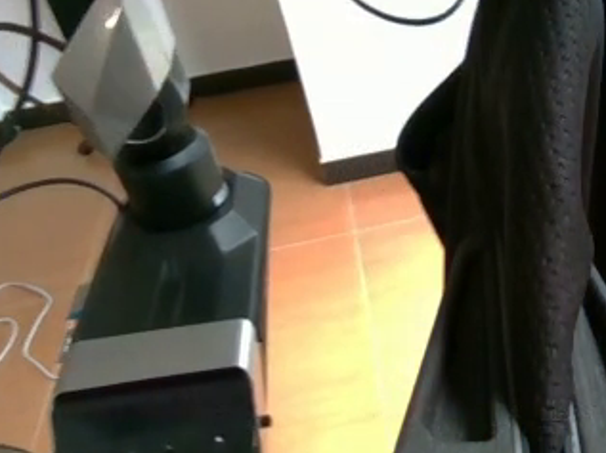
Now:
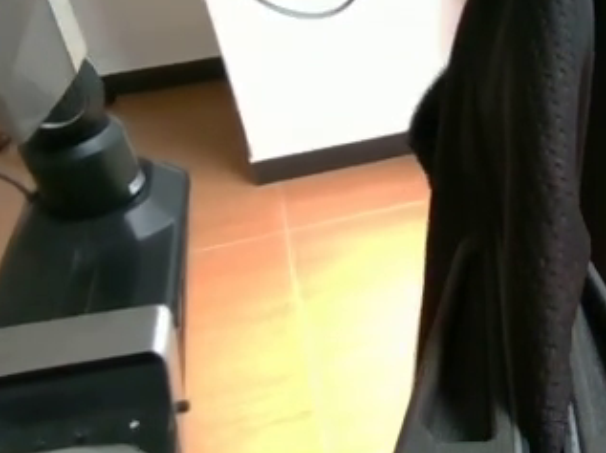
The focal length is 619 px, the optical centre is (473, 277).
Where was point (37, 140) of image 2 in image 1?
[125, 155]
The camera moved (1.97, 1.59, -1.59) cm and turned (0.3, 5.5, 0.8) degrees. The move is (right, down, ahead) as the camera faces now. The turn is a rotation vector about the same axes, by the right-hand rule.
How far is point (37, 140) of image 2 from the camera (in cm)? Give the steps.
In image 1: (125, 155)
Lens distortion: too large to triangulate
Estimated depth ~ 49.5 cm
